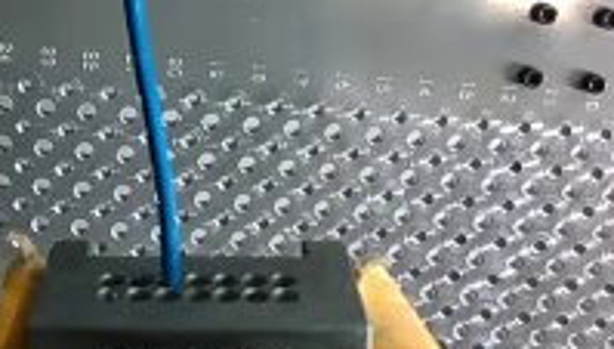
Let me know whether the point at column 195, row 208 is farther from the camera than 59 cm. Nope.
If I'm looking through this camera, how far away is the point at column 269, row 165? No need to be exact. 46 cm.
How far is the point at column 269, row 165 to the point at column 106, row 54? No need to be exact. 10 cm.
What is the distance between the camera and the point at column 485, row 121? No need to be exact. 46 cm.
